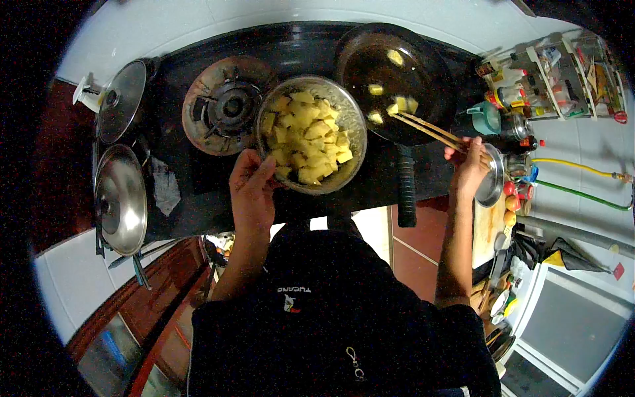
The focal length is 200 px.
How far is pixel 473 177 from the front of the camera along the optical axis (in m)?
0.289

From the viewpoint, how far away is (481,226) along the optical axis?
71.5 centimetres

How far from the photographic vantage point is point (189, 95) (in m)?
0.343

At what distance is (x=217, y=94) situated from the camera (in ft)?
1.298

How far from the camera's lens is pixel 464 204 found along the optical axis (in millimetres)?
303

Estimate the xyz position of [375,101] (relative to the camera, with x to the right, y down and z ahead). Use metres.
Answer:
(0.085, -0.242, 0.441)

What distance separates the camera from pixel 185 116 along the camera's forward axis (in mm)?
352

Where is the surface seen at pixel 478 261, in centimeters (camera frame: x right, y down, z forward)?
(63.3, 26.9, 74.2)

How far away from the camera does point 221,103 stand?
403 mm

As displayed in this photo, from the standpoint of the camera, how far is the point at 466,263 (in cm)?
31.3

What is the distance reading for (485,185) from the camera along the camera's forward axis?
2.350 feet
